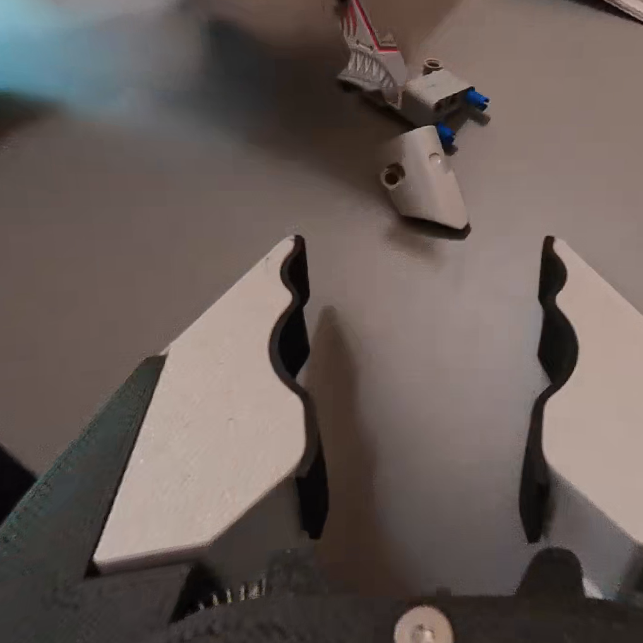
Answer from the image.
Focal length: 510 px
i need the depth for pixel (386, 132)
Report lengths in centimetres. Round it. 19 cm.
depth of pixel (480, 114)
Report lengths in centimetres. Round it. 18 cm.
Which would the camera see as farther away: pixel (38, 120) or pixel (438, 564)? Pixel (38, 120).
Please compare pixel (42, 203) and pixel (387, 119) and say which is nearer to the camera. Pixel (387, 119).
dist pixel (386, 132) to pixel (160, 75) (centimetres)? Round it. 12 cm.
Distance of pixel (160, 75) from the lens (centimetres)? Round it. 25 cm.
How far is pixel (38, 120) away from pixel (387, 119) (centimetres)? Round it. 17 cm.
